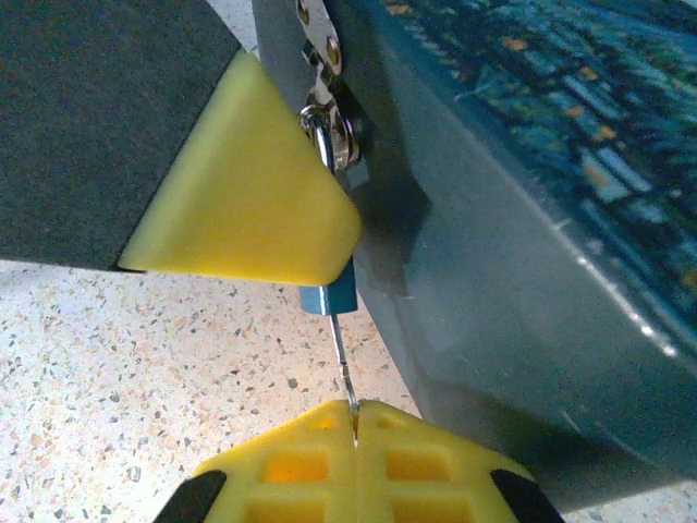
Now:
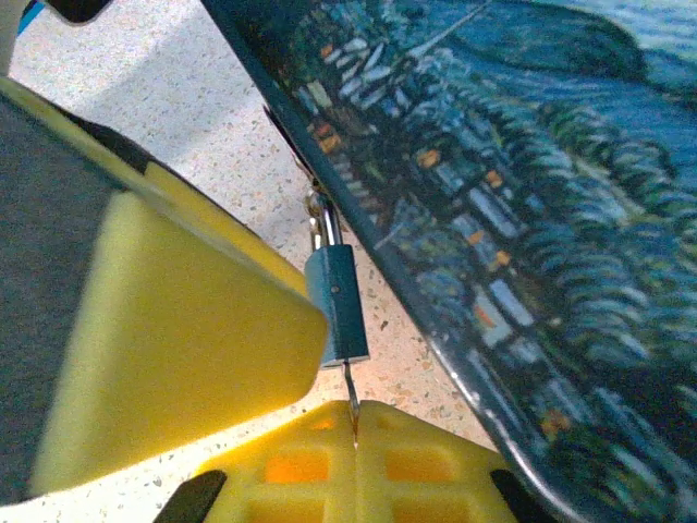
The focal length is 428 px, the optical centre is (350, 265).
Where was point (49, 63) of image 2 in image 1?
out of view
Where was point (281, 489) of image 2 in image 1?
on the gripper
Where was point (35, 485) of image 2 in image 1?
moved
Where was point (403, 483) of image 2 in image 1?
on the gripper
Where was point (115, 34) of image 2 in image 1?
out of view
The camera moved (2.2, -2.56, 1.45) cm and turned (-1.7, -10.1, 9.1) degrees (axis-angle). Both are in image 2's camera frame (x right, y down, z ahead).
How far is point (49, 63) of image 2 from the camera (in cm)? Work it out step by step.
In image 1: out of view, so can't triangulate
Depth by eye: about 38.5 cm
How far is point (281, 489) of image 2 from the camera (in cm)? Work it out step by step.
In image 1: it moves with the camera, so can't triangulate
Depth by eye: about 5.9 cm
